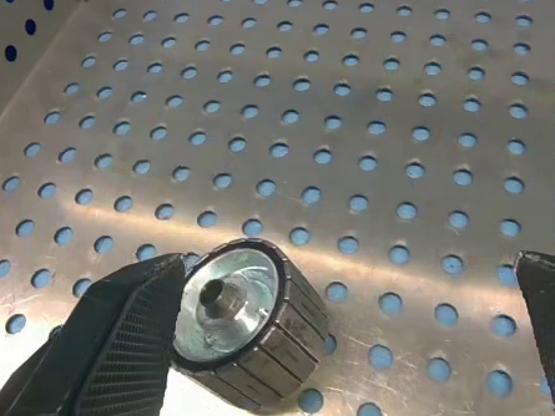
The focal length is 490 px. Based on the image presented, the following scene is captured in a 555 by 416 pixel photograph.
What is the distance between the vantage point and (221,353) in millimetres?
129

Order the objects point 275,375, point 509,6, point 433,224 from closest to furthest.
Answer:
point 275,375 → point 433,224 → point 509,6

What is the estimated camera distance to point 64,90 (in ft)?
0.71

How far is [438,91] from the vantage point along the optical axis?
19.3 centimetres

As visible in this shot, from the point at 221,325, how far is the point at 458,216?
0.09m

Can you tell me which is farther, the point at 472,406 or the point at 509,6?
the point at 509,6

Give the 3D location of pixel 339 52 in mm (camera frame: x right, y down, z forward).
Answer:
(26, -66, 209)

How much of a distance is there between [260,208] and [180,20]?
112 mm

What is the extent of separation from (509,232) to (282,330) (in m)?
0.09

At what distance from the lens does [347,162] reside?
0.18 metres

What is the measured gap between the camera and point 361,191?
17.5 centimetres

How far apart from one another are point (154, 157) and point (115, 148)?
0.02 metres

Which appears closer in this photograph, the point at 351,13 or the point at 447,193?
the point at 447,193

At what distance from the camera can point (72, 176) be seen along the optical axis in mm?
193

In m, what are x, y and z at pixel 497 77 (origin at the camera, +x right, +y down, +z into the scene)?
(0.087, -0.052, 0.192)

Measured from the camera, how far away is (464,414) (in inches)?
5.32

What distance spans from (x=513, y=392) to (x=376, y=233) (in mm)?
63

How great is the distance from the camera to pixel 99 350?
0.07 metres

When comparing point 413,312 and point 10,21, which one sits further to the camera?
point 10,21

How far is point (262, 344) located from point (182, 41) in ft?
0.50

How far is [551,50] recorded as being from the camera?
0.20m

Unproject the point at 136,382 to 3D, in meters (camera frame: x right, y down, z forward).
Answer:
(-0.021, 0.026, 0.074)

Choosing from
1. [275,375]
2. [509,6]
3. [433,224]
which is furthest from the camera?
[509,6]
